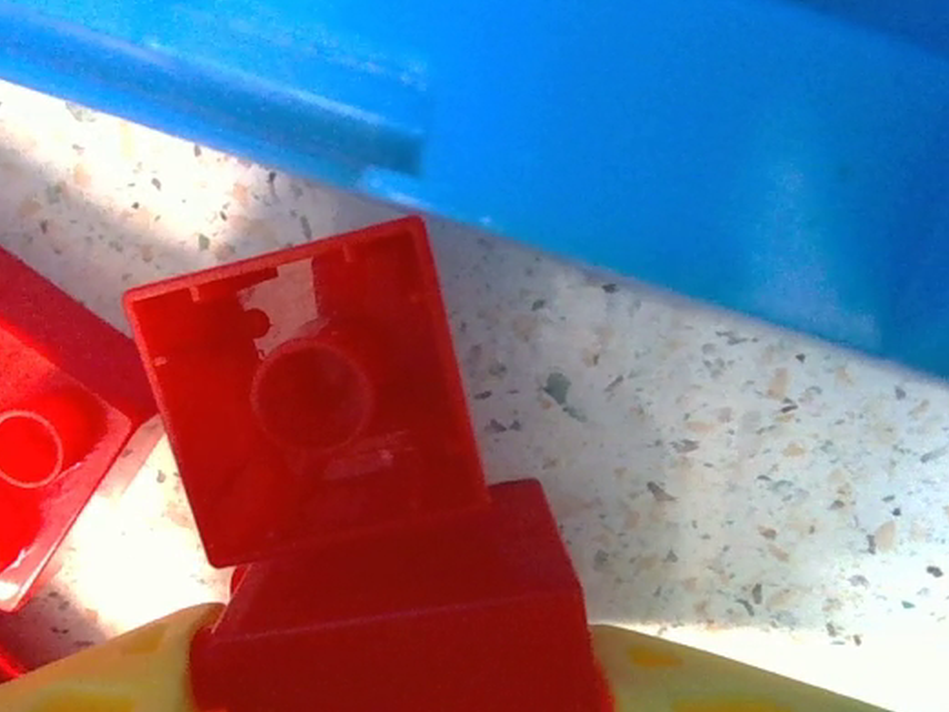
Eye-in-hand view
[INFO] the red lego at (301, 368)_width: 3.1 cm
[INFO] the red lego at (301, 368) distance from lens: 7.6 cm
